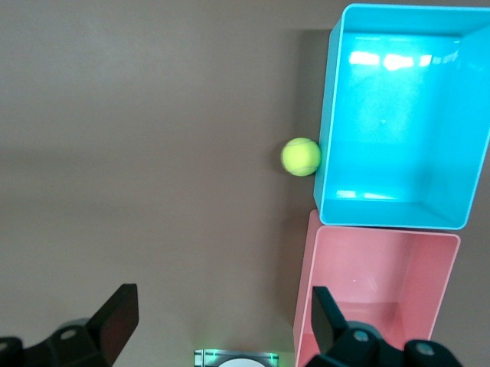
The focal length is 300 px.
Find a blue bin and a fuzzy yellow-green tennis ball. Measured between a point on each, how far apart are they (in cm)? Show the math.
Blue bin: at (406, 115), depth ≈ 52.9 cm
Fuzzy yellow-green tennis ball: at (300, 154), depth ≈ 49.7 cm
Difference in the image plane ≈ 21.1 cm
Depth difference = 52.9 - 49.7 = 3.2 cm
Total distance = √(difference in the image plane² + depth difference²) = √(21.1² + 3.2²) = 21.3 cm
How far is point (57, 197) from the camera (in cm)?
58.0
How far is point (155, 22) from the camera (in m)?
0.490
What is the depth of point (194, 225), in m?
0.594
